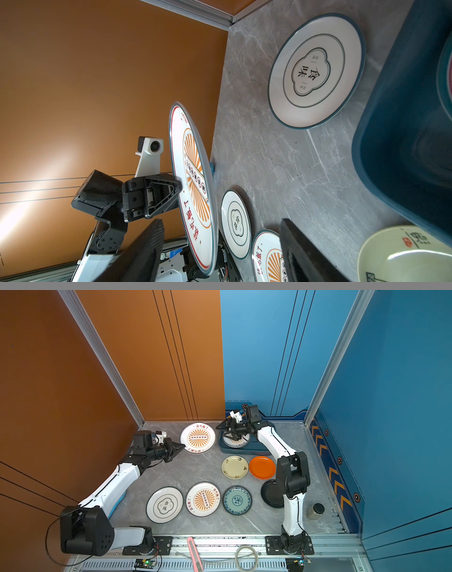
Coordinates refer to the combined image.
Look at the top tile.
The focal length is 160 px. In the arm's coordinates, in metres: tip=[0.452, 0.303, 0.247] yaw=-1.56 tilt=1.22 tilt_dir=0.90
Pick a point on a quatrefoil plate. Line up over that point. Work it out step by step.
Quatrefoil plate: at (316, 71)
Spot straight below the gripper: (392, 194)
Offset right in the image ≈ -0.069 m
Offset up in the image ≈ 0.187 m
Image right, in the arm's axes = (cos(yaw), sin(yaw)) = (cos(-1.56), sin(-1.56)) = (0.011, -1.000)
Image up, in the arm's axes = (-sin(yaw), cos(yaw)) = (1.000, 0.011)
Move = offset right * image right + offset up * image up = -0.069 * (0.011, -1.000) + 0.187 * (1.000, 0.011) = (0.186, 0.071) m
New position = tip + move = (0.452, 0.303) + (0.186, 0.071) = (0.638, 0.374) m
Length of the move = sqrt(0.186^2 + 0.071^2) = 0.199 m
Already lined up (within 0.02 m)? 0.199 >= 0.02, so no
